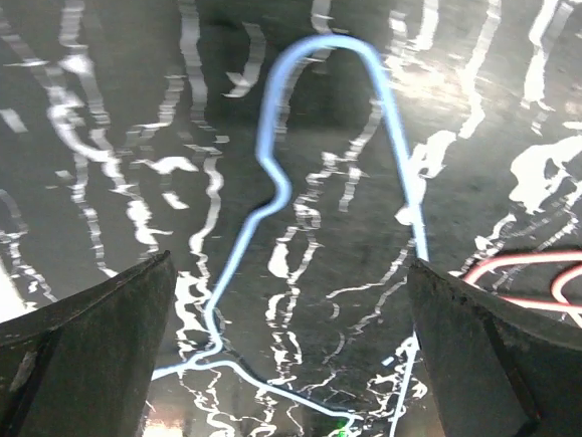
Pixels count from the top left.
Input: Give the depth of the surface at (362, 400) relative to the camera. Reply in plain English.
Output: Maybe 33.2 centimetres.
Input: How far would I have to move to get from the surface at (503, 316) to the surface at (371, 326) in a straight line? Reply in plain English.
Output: I get 17.7 centimetres.
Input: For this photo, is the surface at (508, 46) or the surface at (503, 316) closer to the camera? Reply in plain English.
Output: I'd say the surface at (503, 316).
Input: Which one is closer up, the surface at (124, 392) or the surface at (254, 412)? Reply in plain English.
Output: The surface at (124, 392) sits closer.
